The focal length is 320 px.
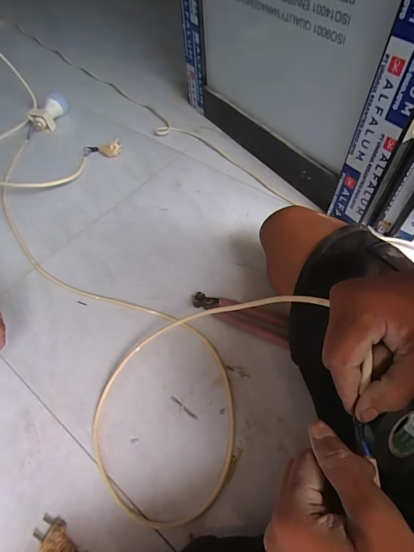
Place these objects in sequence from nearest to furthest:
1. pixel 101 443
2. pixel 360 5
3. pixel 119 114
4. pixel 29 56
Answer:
pixel 101 443, pixel 360 5, pixel 119 114, pixel 29 56

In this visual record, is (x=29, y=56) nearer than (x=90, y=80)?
No

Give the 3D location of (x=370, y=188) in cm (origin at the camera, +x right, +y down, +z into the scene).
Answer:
(28.9, -15.4, 57.5)

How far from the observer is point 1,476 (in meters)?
0.454

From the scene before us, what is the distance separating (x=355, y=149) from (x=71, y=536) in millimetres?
710

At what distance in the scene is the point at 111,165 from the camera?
831 mm

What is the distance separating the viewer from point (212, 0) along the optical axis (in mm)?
696

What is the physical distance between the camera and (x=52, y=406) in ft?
1.657

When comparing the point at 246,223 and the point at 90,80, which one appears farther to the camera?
the point at 90,80

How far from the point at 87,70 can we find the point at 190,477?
1451mm

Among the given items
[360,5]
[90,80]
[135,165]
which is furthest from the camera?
[90,80]

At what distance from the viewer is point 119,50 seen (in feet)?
4.045

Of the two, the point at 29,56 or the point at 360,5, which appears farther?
the point at 29,56

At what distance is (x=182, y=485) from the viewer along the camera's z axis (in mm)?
437

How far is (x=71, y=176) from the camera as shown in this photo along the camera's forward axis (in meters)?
0.818

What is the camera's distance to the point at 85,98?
100.0 centimetres

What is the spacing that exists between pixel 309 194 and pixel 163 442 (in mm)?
567

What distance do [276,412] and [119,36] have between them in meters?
1.370

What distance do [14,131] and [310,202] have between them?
836 millimetres

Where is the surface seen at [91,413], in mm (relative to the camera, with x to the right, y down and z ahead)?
(-177, 210, 496)

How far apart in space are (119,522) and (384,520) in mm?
378

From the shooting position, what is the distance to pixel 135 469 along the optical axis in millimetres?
451

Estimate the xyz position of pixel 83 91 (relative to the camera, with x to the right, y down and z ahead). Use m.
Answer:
(-0.385, -0.577, 1.016)
